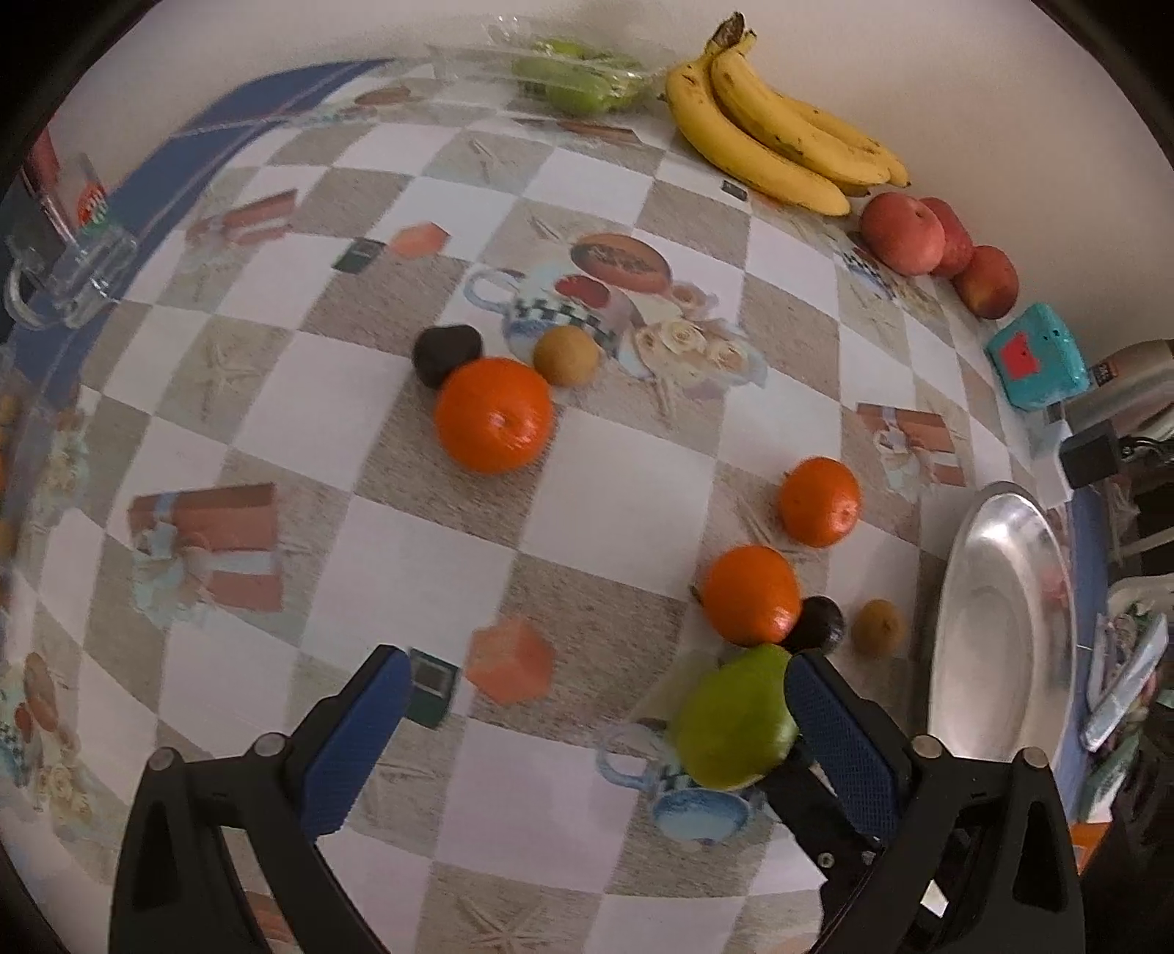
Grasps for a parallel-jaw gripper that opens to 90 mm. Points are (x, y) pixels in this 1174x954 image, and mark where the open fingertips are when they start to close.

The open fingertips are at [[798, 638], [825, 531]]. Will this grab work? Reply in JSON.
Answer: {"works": false, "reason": "finger_hits_object"}

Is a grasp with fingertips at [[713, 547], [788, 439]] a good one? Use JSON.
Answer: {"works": false, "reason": "slips"}

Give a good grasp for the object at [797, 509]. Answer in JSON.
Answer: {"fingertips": [[779, 446], [831, 572]]}

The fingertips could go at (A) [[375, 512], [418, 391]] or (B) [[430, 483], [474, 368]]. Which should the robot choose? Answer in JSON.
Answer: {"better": "B", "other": "misses"}

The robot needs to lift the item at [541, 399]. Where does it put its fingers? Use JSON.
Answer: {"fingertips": [[412, 435], [579, 429]]}

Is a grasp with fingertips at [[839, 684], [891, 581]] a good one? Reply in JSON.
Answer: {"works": true}

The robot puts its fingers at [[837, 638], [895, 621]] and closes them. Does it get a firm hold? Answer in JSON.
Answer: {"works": true}

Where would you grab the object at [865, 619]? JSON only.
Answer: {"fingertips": [[865, 571], [868, 688]]}

